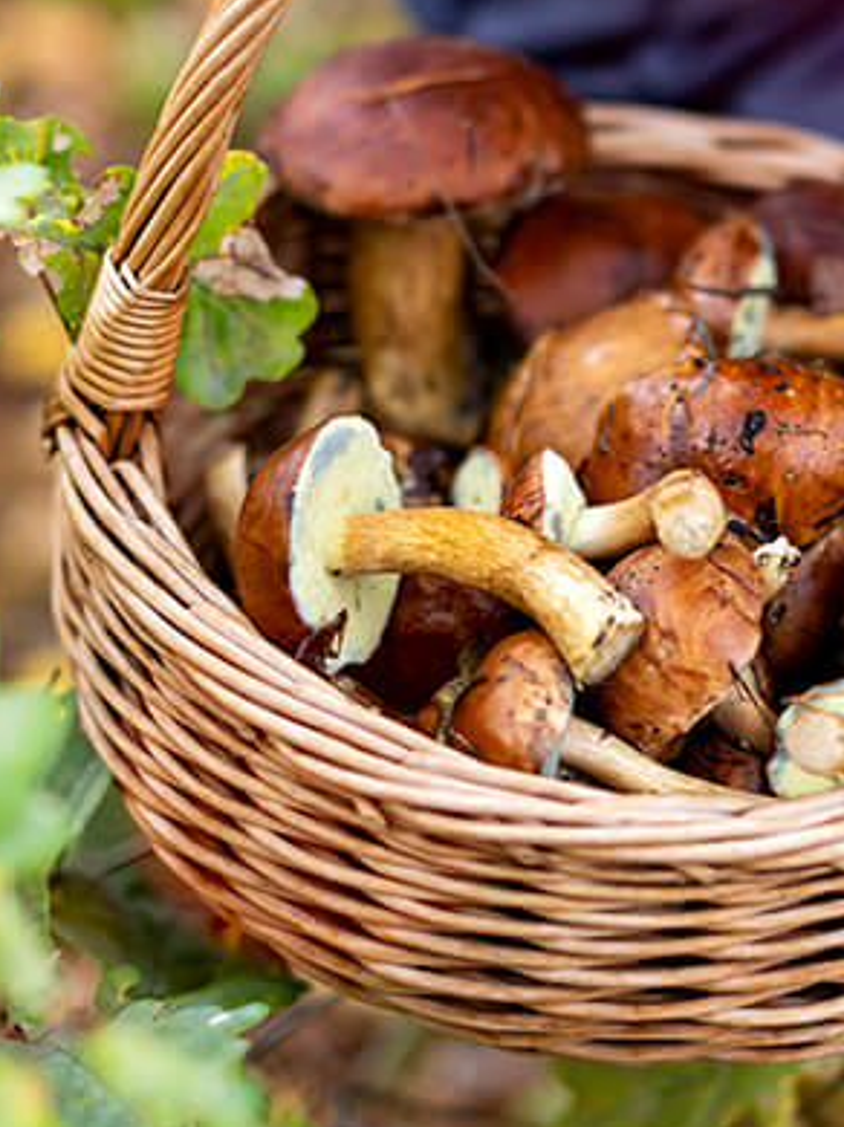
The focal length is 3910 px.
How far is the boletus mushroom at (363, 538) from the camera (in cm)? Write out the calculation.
Edge pixels: (266, 462), (602, 681)
True size ≈ 8.8 cm
Apparent size = √((602 - 266)² + (681 - 462)²) = 401 px
Depth = focal length · true size / apparent size = 3910 · 8.8 / 401 = 85.8 cm
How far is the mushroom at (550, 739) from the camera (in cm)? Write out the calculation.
Edge pixels: (512, 633), (702, 794)
True size ≈ 5.4 cm
Apparent size = √((702 - 512)² + (794 - 633)²) = 249 px
Depth = focal length · true size / apparent size = 3910 · 5.4 / 249 = 84.8 cm
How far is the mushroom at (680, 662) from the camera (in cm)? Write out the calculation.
Edge pixels: (661, 548), (661, 761)
True size ≈ 4.6 cm
Apparent size = 761 - 548 = 213 px
Depth = focal length · true size / apparent size = 3910 · 4.6 / 213 = 84.4 cm
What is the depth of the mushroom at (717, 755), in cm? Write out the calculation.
Edge pixels: (681, 748), (768, 792)
True size ≈ 2.2 cm
Apparent size = √((768 - 681)² + (792 - 748)²) = 97 px
Depth = focal length · true size / apparent size = 3910 · 2.2 / 97 = 88.7 cm
